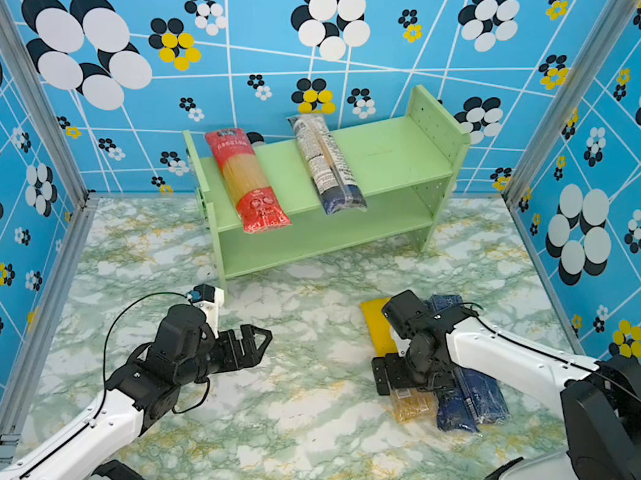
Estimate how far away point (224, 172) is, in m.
0.855
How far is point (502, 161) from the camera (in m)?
1.177
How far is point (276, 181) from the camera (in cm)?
86.3
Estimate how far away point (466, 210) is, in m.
1.194
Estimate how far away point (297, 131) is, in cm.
93.9
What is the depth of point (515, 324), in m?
0.979
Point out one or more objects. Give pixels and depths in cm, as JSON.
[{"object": "red spaghetti package", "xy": [261, 207], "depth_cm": 76.8}]
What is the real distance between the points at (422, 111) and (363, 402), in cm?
60.9
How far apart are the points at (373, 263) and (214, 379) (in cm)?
46.2
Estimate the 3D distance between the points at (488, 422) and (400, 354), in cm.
21.7
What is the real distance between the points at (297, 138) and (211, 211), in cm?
27.9
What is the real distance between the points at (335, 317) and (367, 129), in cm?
41.8
